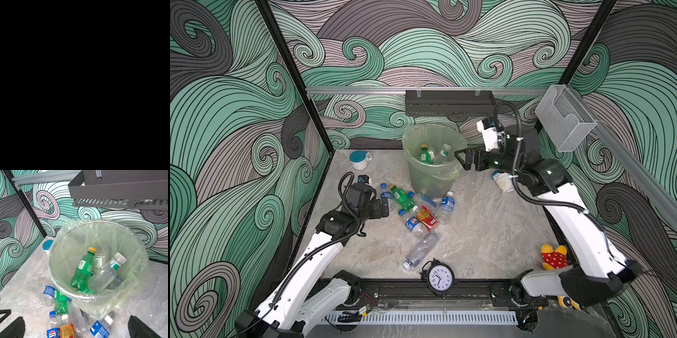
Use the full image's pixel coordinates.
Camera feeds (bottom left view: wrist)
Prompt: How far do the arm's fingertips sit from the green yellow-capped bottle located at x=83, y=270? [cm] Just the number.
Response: 30.6

